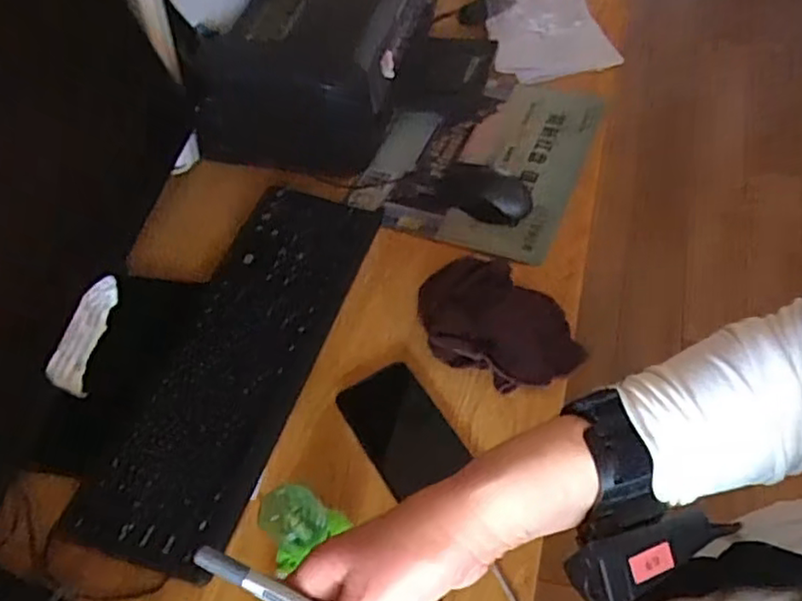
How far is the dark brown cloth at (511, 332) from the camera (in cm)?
65.1
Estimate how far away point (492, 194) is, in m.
0.745
